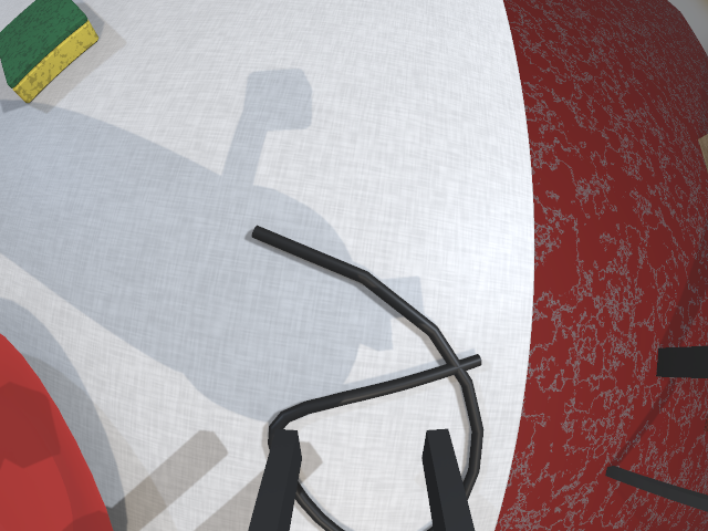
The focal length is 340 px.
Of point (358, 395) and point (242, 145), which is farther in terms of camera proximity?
point (242, 145)

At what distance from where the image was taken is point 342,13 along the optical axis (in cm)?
17.6

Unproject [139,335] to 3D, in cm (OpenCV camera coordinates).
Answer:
(-9.4, 3.1, 12.9)

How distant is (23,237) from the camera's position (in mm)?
127

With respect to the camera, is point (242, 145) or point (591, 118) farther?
point (591, 118)

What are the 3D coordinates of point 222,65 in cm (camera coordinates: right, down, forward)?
(-7.3, -11.1, 15.9)

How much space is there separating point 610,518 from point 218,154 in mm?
1853

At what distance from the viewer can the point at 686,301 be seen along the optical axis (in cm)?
117.3

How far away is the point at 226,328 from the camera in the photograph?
5.30 inches

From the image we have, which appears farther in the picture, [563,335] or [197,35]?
[563,335]

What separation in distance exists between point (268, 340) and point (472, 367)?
0.088 m

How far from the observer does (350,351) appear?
139 millimetres

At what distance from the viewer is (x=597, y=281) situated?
1106mm

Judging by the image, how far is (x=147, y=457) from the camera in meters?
0.118

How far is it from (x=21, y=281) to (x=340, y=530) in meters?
0.204

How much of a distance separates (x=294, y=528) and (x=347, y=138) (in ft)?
0.602

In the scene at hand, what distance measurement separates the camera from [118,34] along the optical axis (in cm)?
15.8
